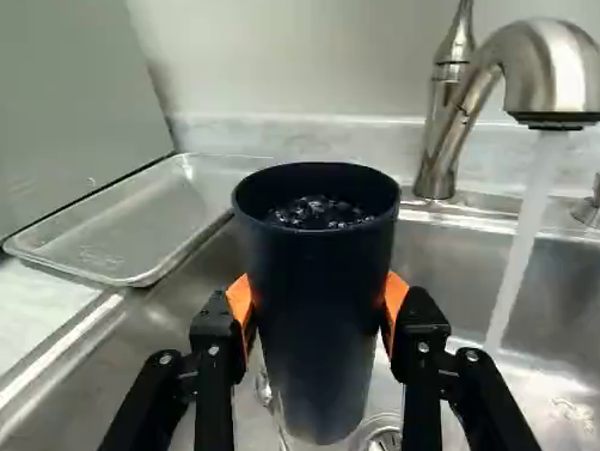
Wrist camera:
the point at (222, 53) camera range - 0.499 meters.
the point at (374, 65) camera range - 0.424 meters.
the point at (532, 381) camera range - 0.360 meters.
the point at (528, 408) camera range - 0.341 meters.
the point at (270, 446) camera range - 0.353 meters.
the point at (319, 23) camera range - 0.422 meters.
